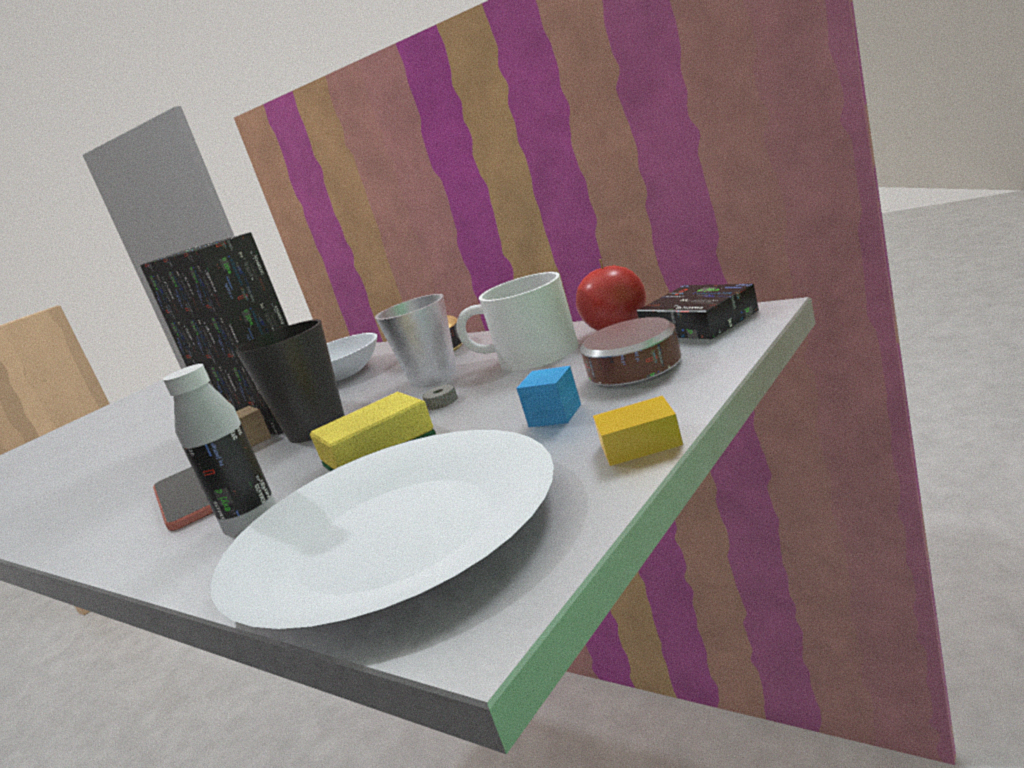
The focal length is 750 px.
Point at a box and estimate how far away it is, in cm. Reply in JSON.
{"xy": [704, 308], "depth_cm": 68.6}
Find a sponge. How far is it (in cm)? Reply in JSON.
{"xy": [372, 430], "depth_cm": 63.3}
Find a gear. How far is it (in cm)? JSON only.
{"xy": [440, 397], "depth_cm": 72.9}
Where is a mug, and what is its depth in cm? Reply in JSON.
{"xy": [524, 322], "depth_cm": 74.8}
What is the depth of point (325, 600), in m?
0.44
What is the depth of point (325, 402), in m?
0.75
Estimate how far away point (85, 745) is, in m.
1.90
